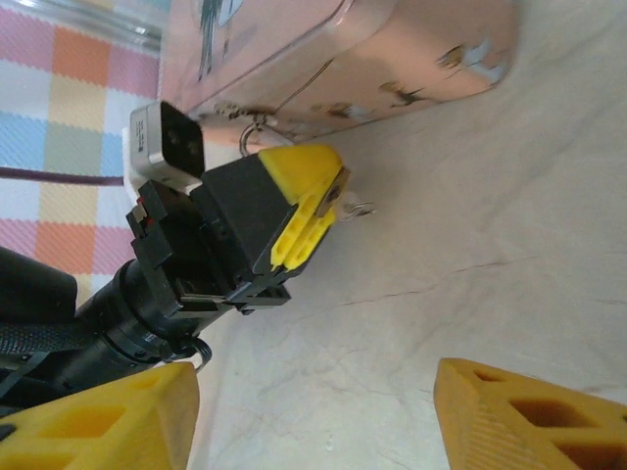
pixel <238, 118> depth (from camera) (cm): 23.6
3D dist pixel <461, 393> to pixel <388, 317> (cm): 13.4
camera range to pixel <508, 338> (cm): 15.7
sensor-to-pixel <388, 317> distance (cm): 21.0
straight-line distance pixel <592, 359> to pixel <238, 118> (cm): 21.0
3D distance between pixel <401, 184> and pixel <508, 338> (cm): 9.3
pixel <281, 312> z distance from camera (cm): 29.9
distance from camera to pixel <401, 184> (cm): 21.0
